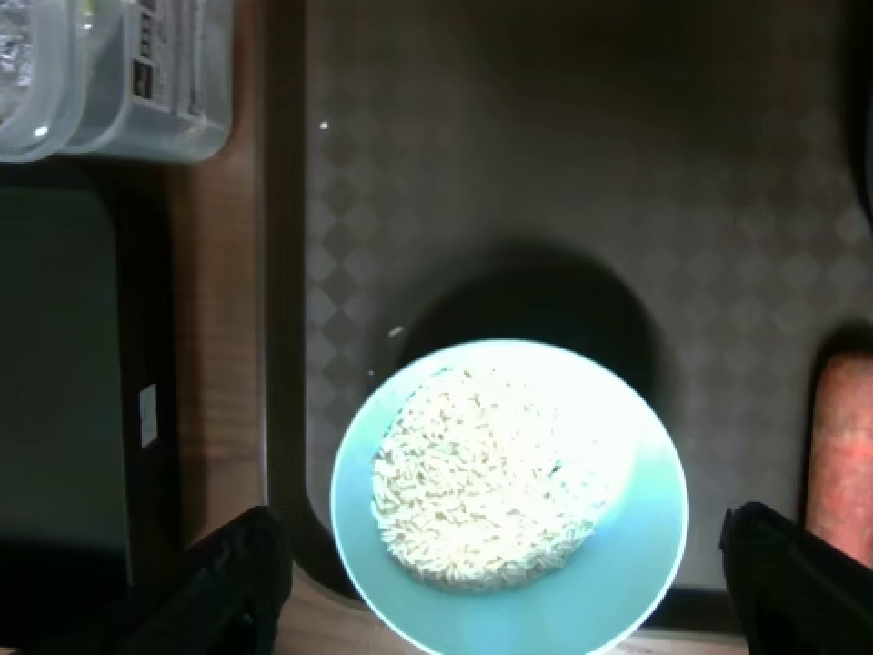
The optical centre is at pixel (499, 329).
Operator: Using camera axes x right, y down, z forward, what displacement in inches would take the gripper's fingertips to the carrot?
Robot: (4.9, -0.1, 4.2)
